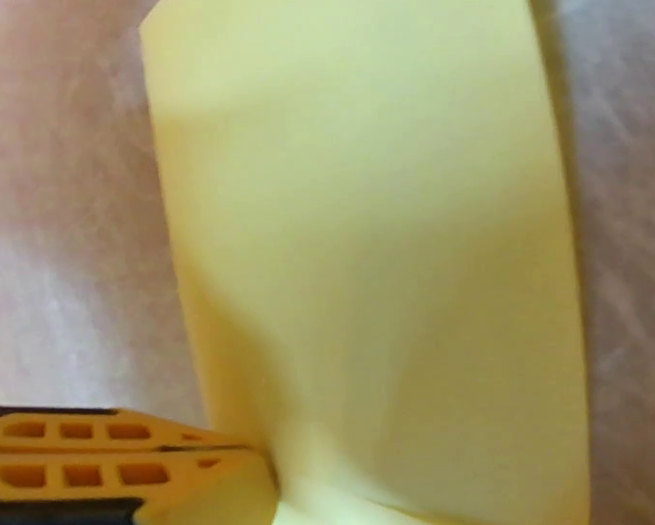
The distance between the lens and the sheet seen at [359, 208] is 10.3 centimeters.
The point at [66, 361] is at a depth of 24.2 centimeters.
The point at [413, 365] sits 9.9 centimeters from the camera.
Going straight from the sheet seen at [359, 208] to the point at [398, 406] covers 3.2 centimeters.
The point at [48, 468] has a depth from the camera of 10.8 centimeters.
